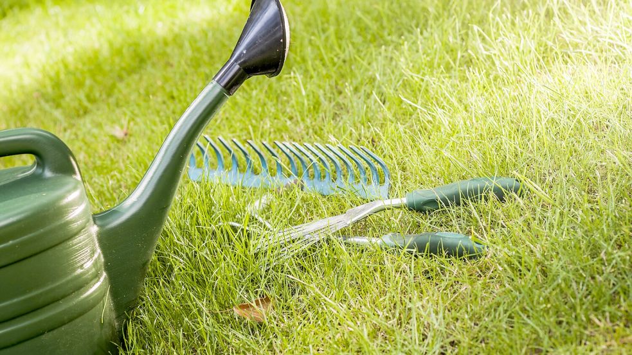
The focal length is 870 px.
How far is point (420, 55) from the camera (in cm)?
128.6
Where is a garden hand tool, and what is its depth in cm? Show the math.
Pixel: (409, 202)
Opposite edges: (257, 248), (519, 183)
Span in the image = sqrt((519 - 257)^2 + (248 - 183)^2) = 270 px
True span: about 30.3 cm
Depth = focal length * true span / span in the image = 870 * 30.3 / 270 = 97.6 cm
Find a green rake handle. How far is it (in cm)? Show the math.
Pixel: (426, 243)
Opposite edges: (343, 238), (485, 247)
Span in the image = sqrt((485 - 343)^2 + (247 - 238)^2) = 142 px
True span: about 15.0 cm
Depth = focal length * true span / span in the image = 870 * 15.0 / 142 = 91.9 cm
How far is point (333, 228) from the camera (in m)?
0.975
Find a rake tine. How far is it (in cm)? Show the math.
Pixel: (384, 170)
Opposite edges: (366, 147), (388, 197)
Span in the image = sqrt((388 - 366)^2 + (197 - 147)^2) = 55 px
True span: about 6.7 cm
Depth = focal length * true span / span in the image = 870 * 6.7 / 55 = 106.0 cm
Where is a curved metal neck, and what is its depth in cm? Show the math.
Pixel: (150, 203)
Opposite edges: (117, 316), (211, 81)
Span in the image = sqrt((211 - 117)^2 + (316 - 81)^2) = 253 px
True span: about 26.5 cm
Depth = focal length * true span / span in the image = 870 * 26.5 / 253 = 91.1 cm
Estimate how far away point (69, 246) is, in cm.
82.9
